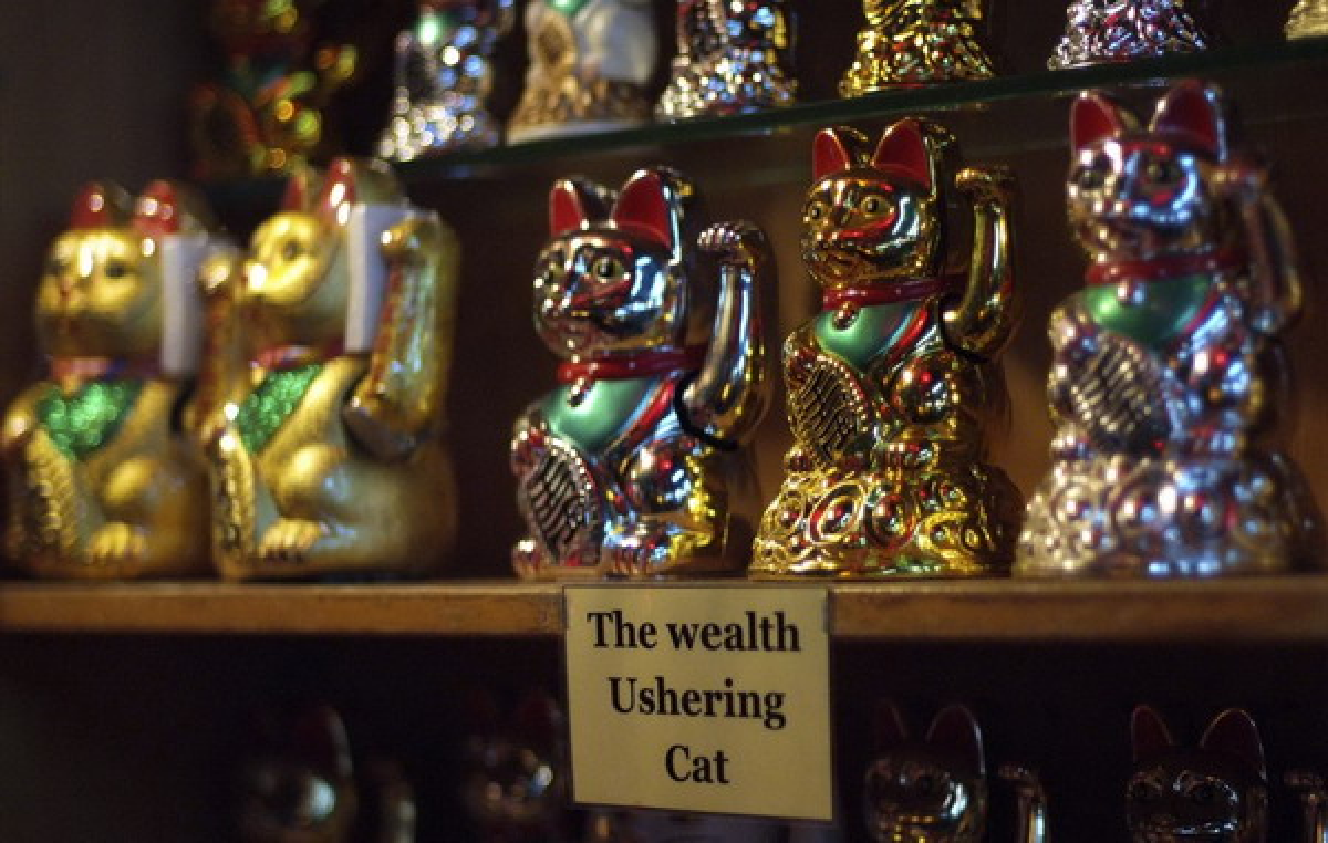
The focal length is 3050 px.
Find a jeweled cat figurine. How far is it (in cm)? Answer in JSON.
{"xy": [1171, 357], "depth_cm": 90.7}
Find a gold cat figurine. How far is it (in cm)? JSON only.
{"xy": [333, 386], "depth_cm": 108.6}
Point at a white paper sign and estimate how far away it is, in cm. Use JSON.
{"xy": [700, 698], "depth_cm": 94.5}
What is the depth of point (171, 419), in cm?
115.1
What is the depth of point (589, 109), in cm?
109.3
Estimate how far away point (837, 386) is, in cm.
98.9
